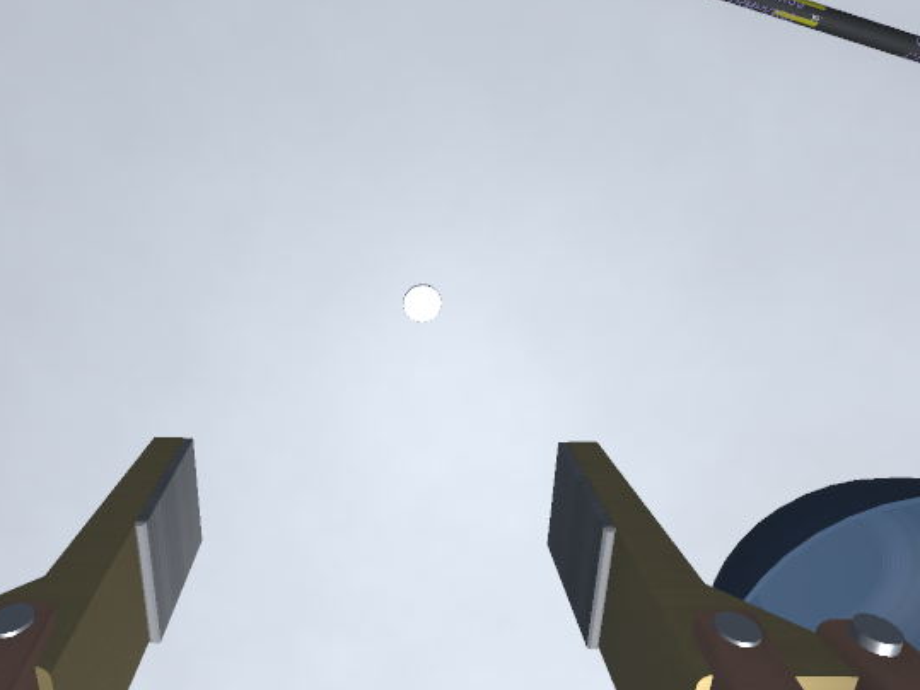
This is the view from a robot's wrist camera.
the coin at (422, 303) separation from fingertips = 192 mm
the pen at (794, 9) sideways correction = right: 170 mm
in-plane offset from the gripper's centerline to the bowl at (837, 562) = right: 249 mm, down: 167 mm
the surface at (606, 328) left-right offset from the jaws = right: 111 mm
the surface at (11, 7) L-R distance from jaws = left: 151 mm
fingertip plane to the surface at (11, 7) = 190 mm
